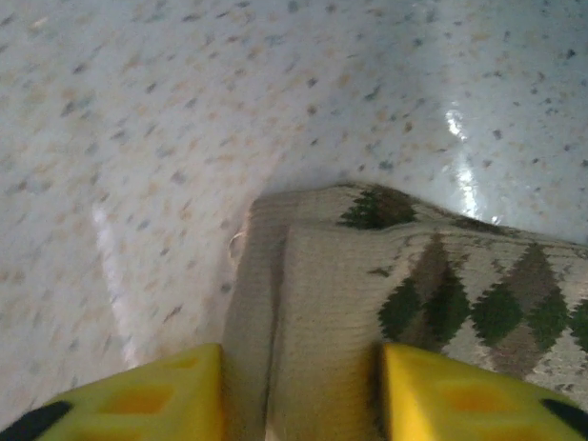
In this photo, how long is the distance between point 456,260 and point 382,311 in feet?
0.075

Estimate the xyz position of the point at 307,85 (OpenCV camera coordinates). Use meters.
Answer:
(0.004, -0.038, 0.104)

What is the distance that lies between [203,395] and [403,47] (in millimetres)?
103

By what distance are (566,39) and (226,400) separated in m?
0.140

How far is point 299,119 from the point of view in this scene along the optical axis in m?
0.103

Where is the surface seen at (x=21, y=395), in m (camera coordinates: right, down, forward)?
(-0.067, 0.043, 0.092)

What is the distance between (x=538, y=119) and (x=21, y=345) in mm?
154

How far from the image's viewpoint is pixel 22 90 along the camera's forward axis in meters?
0.098

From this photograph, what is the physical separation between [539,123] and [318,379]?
0.317 feet

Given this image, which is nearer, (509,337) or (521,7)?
(509,337)

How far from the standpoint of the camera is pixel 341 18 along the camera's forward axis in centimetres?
10.7

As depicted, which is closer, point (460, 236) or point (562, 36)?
point (460, 236)

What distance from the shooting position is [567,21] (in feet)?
0.370

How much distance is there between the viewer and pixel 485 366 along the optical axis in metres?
0.092

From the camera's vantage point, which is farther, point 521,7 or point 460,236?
point 521,7

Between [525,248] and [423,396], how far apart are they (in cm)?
5.3

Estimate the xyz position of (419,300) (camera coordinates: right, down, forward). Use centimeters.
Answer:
(3.1, 2.0, 9.1)

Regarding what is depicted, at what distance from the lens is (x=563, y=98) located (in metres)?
0.110

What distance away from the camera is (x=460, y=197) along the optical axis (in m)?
0.105

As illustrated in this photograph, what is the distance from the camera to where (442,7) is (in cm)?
11.0

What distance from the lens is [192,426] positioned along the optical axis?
62mm
